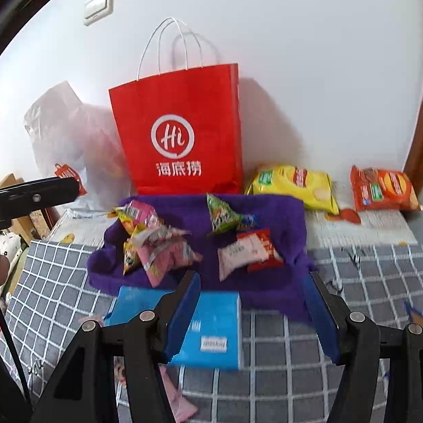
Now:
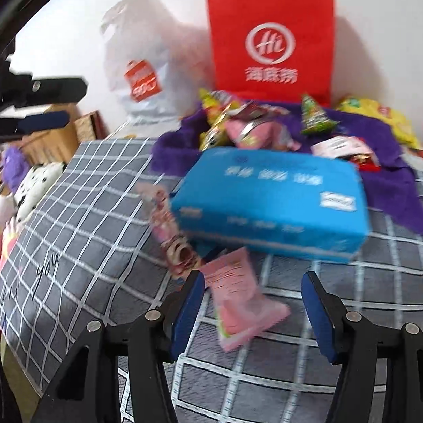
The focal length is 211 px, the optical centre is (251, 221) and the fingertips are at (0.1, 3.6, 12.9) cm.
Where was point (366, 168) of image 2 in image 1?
[268, 266]
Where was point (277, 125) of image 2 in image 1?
[179, 244]
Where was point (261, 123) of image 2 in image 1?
[163, 250]
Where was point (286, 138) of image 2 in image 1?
[189, 252]
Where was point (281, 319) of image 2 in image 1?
[192, 413]
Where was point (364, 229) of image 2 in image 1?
[234, 364]
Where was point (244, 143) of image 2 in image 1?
[151, 272]
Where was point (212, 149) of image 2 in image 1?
[126, 288]
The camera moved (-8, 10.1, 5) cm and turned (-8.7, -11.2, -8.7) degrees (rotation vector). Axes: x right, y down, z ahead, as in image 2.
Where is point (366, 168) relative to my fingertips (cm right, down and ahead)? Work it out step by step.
Same point in image 1: (268, 266)
Lens distortion: too large to triangulate
Depth ≈ 25.0 cm
Right of the camera ≈ 15.5 cm
Down from the camera ≈ -7.3 cm
Offset = (right, down, depth) − fingertips = (15.5, -7.3, 25.0) − (0.1, 3.6, 12.9) = (15.4, -10.9, 12.1) cm
If I closed now, would that point be between the fingertips? no
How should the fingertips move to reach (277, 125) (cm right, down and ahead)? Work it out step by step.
Same point in image 1: (179, 244)
Lens distortion: too large to triangulate
Depth ≈ 24.7 cm
Right of the camera ≈ 3.3 cm
Down from the camera ≈ -12.2 cm
Offset = (right, down, depth) − fingertips = (3.3, -12.2, 24.7) − (0.1, 3.6, 12.9) = (3.2, -15.8, 11.8) cm
If I closed now, would that point be between the fingertips? no
